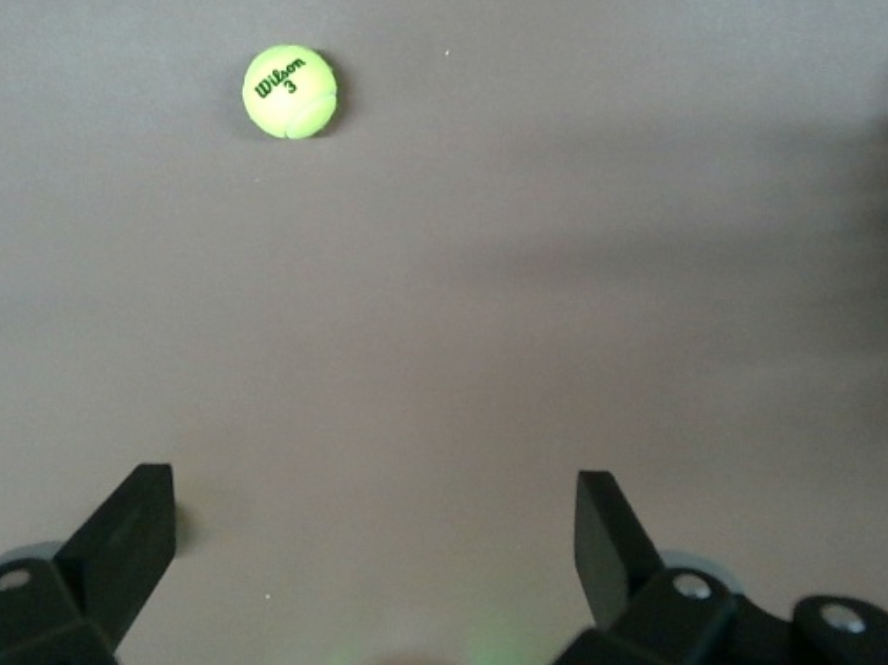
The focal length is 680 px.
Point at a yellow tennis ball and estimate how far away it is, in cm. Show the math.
Position in the image: (291, 88)
Opposite edges: (290, 46), (290, 138)
Size in the image = 138 - 46 = 92 px
Actual size ≈ 6.5 cm
Depth = focal length * actual size / size in the image = 680 * 6.5 / 92 = 48.0 cm
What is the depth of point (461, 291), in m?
0.579
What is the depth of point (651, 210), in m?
0.561
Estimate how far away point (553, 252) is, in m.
0.570
